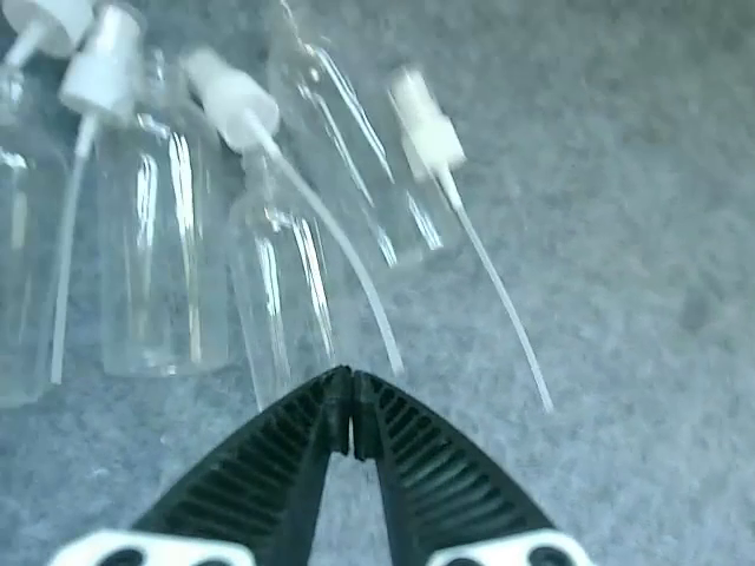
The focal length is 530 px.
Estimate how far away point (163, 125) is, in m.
0.214
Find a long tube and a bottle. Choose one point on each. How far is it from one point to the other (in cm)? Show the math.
Long tube: at (268, 144), depth ≈ 21.4 cm
Bottle: at (163, 295), depth ≈ 21.2 cm
Gap across the image ≈ 7.3 cm
Depth gap = 21.4 − 21.2 = 0.2 cm
Distance = √(gap across the image² + depth gap²) = √(7.3² + 0.2²) = 7.3 cm
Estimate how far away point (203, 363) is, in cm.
21.4
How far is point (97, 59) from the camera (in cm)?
19.5
